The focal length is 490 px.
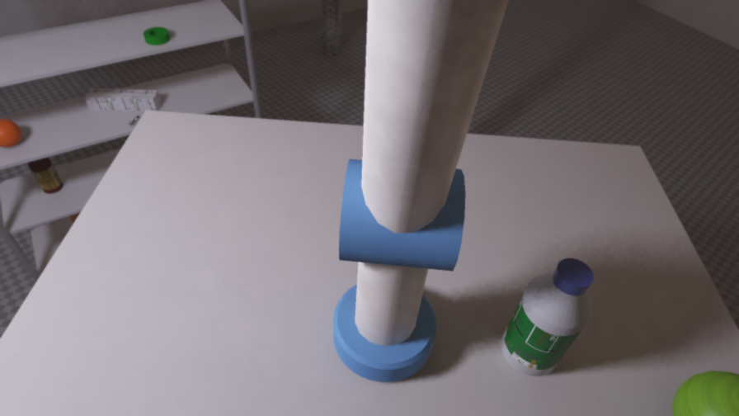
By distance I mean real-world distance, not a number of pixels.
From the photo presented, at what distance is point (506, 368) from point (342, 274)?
20.2cm

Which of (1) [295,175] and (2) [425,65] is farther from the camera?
(1) [295,175]

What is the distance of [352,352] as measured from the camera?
1.501 feet

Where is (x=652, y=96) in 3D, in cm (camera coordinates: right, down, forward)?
(136.3, -53.4, 233.6)

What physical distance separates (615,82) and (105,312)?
2.52m

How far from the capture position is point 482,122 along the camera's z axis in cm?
211.8

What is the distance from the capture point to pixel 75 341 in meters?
0.49

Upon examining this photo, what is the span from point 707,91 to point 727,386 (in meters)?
2.52

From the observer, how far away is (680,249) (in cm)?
61.4

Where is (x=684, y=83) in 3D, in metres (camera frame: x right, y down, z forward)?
(1.579, -0.623, 2.437)

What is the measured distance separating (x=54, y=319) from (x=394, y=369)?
354mm

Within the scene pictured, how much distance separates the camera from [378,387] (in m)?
0.47

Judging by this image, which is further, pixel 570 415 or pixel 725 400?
pixel 570 415

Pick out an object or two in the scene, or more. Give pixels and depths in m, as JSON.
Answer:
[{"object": "bottle", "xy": [548, 318], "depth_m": 0.421}]

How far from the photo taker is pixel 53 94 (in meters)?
2.10

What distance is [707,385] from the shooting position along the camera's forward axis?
419 millimetres

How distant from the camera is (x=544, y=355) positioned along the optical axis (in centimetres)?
45.5

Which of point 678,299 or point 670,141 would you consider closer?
point 678,299
